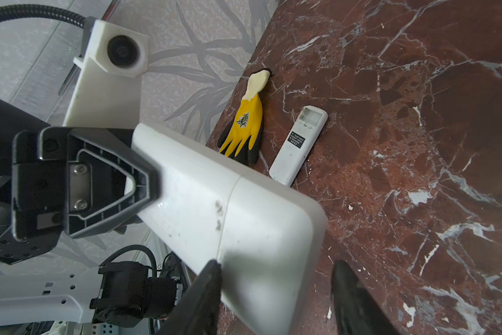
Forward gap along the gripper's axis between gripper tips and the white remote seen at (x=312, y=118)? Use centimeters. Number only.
29.2

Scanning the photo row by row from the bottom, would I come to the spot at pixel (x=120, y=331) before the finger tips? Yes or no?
Yes.

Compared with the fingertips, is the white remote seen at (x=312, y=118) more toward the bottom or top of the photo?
Top.

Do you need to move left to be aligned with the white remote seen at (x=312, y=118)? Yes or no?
No.

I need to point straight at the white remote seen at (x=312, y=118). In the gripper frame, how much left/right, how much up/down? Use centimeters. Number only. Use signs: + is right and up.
(6.9, -6.0)

